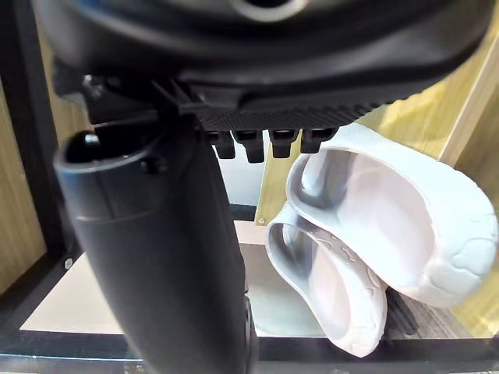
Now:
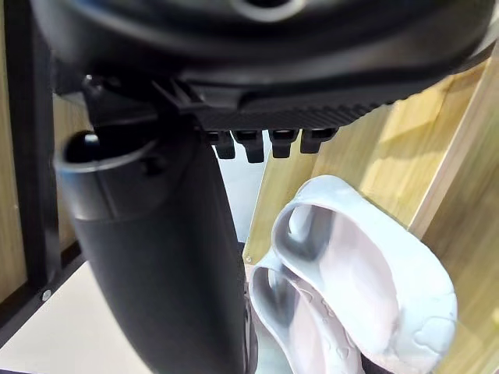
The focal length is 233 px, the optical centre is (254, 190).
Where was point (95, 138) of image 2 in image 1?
on the gripper
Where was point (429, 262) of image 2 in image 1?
[470, 184]
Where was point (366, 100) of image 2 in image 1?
on the gripper
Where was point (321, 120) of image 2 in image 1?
on the gripper
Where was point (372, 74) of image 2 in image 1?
on the gripper
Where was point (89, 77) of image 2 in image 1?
on the gripper
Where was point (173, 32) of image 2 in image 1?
on the gripper
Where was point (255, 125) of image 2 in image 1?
on the gripper
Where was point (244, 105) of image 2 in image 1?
on the gripper
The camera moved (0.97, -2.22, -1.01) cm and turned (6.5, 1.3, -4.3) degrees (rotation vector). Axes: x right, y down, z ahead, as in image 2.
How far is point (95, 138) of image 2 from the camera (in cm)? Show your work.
Match in image 1: it moves with the camera, so can't triangulate
Depth ≈ 5.4 cm
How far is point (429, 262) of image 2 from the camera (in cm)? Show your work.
Match in image 1: (470, 184)
Lens distortion: small
With the camera's turn undone = (470, 184) rotated by (-6.5, -1.3, 4.3) degrees = (461, 226)
Parallax in y = 226 − 262 = -36 px
Pixels from centre = 226 − 190 = 36 px
Depth = (focal length × move down − pixels from centre × move ahead) ÷ parallax = (233 × (-2.22) − 36 × (-1.01)) ÷ (-36) = (-517.26 − (-36.36)) ÷ (-36) = -480.9 ÷ (-36) = 13.4 cm
